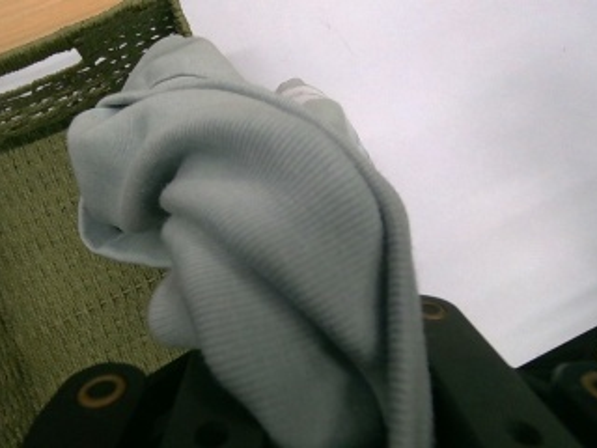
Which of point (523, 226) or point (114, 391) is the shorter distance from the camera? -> Point (114, 391)
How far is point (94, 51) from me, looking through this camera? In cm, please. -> 31.2 cm
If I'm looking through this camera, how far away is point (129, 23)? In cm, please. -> 30.0 cm
